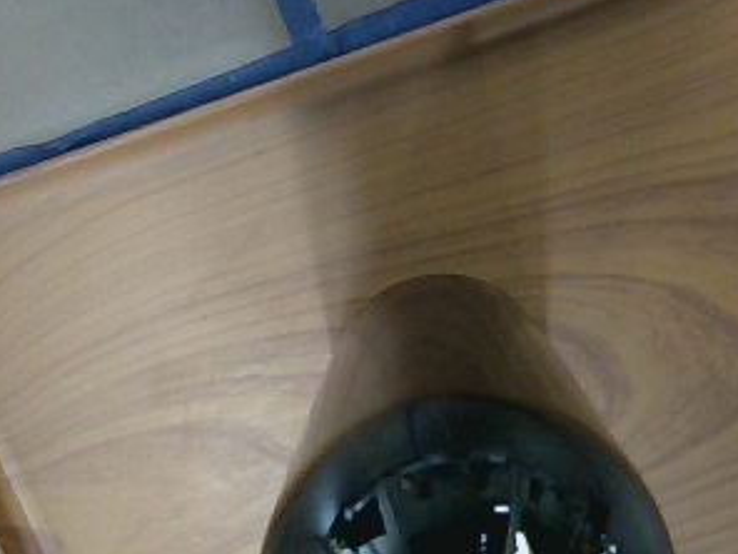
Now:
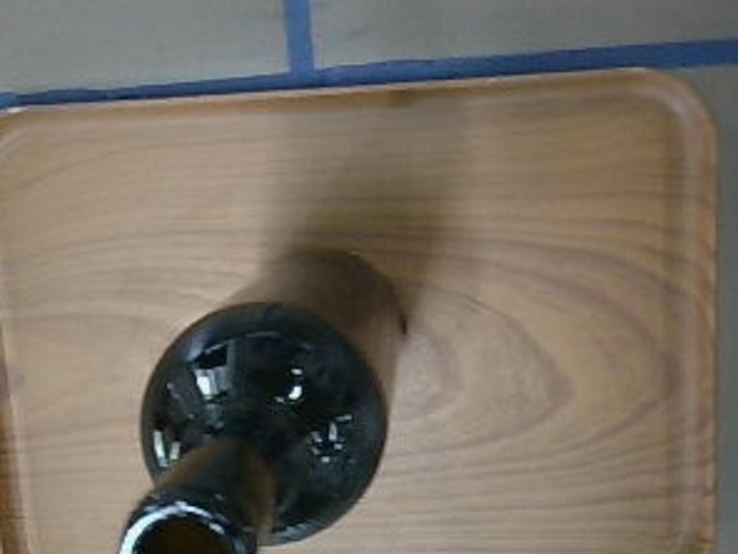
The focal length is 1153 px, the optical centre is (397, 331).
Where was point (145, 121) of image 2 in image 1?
[119, 166]
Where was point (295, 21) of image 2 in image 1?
out of view
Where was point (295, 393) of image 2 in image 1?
[519, 552]
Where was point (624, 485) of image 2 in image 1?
out of view
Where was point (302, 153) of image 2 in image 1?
[342, 149]
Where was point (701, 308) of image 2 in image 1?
out of view
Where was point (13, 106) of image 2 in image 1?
out of view
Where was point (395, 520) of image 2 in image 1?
out of view
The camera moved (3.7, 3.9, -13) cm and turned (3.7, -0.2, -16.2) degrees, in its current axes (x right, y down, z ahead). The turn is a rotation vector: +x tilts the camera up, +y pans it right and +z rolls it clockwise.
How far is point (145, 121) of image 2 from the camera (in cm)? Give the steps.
In image 1: (119, 166)
Lens distortion: small
With the camera's turn undone = (119, 166) rotated by (-3.7, 0.2, 16.2) degrees = (172, 171)
Shift in y = 171 − 121 = 50 px
Pixels from centre = 171 − 331 = -160 px
Depth = (focal length × move down − pixels from centre × move ahead) / shift = (1153 × 3.9 − (-160) × (-13)) / 50 = (4496.7 − 2080) / 50 = 2416.7 / 50 = 48.3 cm
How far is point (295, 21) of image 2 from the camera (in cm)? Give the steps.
In image 1: out of view, so can't triangulate
Depth by eye ≈ 46.3 cm
